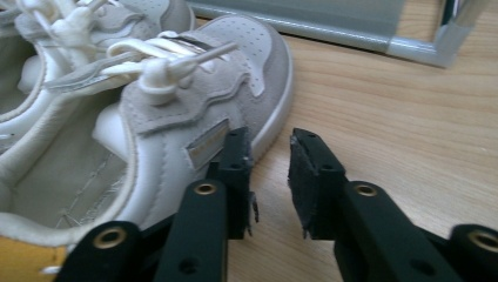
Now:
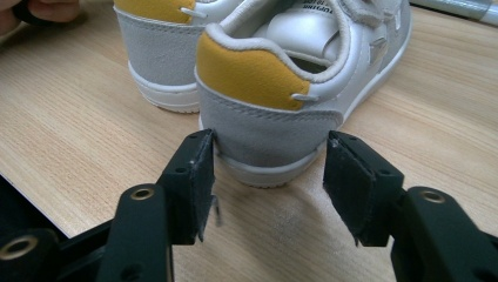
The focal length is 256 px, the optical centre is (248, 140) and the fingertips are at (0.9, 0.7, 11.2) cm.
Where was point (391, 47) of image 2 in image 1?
[252, 118]
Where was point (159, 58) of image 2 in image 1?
out of view
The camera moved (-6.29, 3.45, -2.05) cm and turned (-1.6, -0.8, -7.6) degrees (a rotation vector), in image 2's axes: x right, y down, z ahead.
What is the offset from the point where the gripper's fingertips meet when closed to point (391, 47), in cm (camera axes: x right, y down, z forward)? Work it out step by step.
Match in image 1: (252, 118)
Lens distortion: small
Without the rotation = (252, 118) rotated by (1.6, 0.8, 7.6) degrees = (259, 112)
Shift in x = 259 − 391 = -132 px
Pixels from centre = 259 − 248 = 11 px
Depth = (focal length × move right − pixels from centre × move ahead) ÷ shift = (256 × (-6.29) − 11 × (-2.05)) ÷ (-132) = (-1610.24 − (-22.55)) ÷ (-132) = -1587.69 ÷ (-132) = 12.0 cm
Right of the camera = (x − centre x) × depth ÷ focal length = (391 − 248) × 12.0 ÷ 256 = 6.7 cm
Down from the camera = (y − centre y) × depth ÷ focal length = (47 − 140) × 12.0 ÷ 256 = -4.4 cm
From the fingertips = (right, down, depth) − fingertips = (6.7, -4.4, 12.0) − (0.9, 0.7, 11.2) = (5.8, -5.1, 0.8) cm
Between the fingers? no
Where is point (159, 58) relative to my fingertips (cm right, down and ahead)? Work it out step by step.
Match in image 1: out of view, so can't triangulate
Estimated depth ≈ 12.5 cm
Right of the camera = (x − centre x) × depth ÷ focal length = (159 − 248) × 12.5 ÷ 256 = -4.3 cm
Down from the camera = (y − centre y) × depth ÷ focal length = (58 − 140) × 12.5 ÷ 256 = -4.0 cm
From the fingertips = (right, down, depth) − fingertips = (-4.3, -4.0, 12.5) − (0.9, 0.7, 11.2) = (-5.2, -4.7, 1.3) cm
Between the fingers? no
